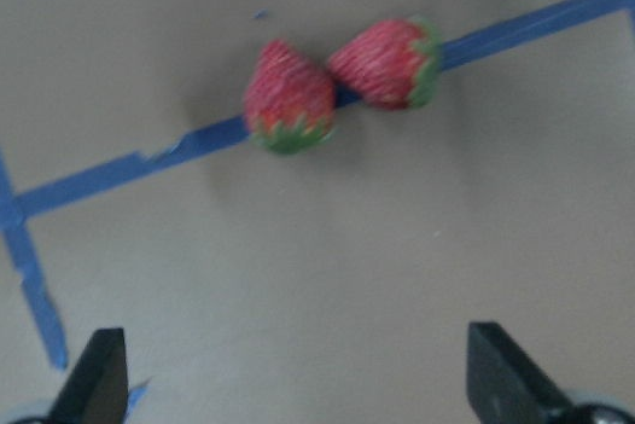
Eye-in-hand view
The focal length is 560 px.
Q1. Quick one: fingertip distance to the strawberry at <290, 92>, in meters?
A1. About 0.074 m straight-line.

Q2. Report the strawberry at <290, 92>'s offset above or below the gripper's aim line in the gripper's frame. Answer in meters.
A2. Shift 0.069 m up.

